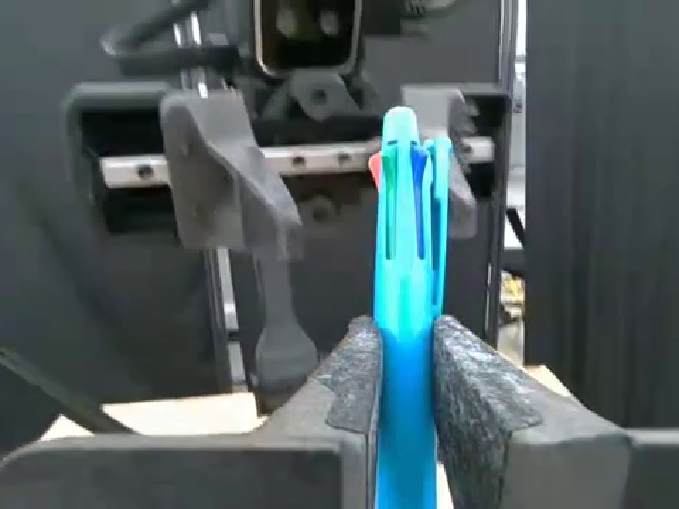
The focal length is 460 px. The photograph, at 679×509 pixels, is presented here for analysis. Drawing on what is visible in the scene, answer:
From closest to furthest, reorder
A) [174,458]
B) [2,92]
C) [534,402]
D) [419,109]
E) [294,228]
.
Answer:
[174,458]
[534,402]
[294,228]
[419,109]
[2,92]

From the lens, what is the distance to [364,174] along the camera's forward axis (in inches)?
8.42

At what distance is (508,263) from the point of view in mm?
1490

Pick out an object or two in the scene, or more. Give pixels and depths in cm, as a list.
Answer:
- blue pen [399, 269]: 10.1 cm

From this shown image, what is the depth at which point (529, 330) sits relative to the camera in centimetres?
144.1

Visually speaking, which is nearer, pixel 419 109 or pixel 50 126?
pixel 419 109

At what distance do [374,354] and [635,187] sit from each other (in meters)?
1.494

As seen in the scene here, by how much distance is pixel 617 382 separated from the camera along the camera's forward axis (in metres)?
1.464

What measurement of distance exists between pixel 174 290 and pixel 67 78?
1.981ft

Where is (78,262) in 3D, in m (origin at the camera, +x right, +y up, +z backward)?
(-0.721, -0.022, -1.287)

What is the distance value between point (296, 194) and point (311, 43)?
2.69 inches

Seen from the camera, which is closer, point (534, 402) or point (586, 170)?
point (534, 402)

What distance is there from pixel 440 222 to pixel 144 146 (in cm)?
14.8

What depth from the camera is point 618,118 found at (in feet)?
4.072

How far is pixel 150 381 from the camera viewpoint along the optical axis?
1393mm

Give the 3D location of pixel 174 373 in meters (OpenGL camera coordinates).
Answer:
(-0.494, -0.360, -1.388)

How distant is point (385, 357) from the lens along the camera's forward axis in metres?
0.096

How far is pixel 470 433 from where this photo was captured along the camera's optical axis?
7.2cm
